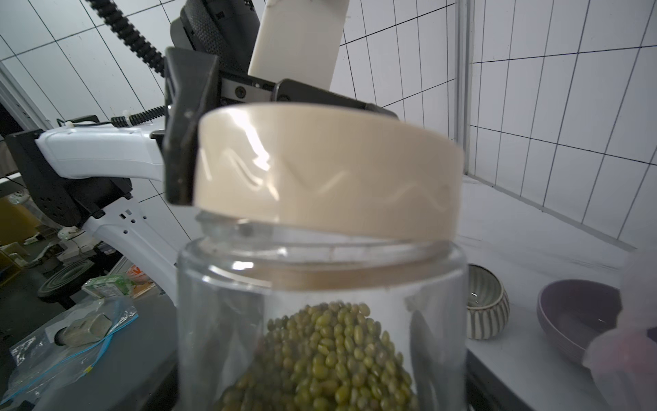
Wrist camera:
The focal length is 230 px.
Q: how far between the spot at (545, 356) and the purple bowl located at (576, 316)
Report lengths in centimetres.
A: 7.3 cm
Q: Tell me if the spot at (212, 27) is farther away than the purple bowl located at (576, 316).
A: no
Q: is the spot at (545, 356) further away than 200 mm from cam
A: yes
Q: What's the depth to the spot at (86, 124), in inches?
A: 12.0 in
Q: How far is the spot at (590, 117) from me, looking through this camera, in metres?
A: 0.425 m
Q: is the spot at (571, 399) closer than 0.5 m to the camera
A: yes
